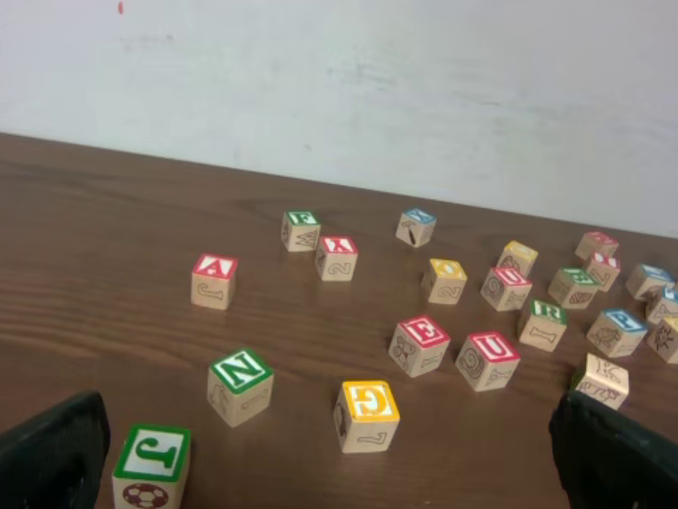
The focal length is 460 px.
Q: Checking: how far is the spot at (76, 364) from my camera right now in millimetres?
A: Around 290mm.
Q: Checking: how far is the spot at (358, 105) from my camera right now in millimetres?
A: Around 578mm.
Q: Checking: how far is the spot at (156, 47) from my camera right now in millimetres?
A: Around 531mm.
Q: Checking: how far is the spot at (37, 26) from my camera right now in millimetres?
A: Around 512mm.
Q: Checking: how far is the spot at (91, 101) from my camera right now in millimetres?
A: Around 557mm.
Q: Checking: how far is the spot at (212, 150) from my camera right now in millimetres?
A: Around 597mm.
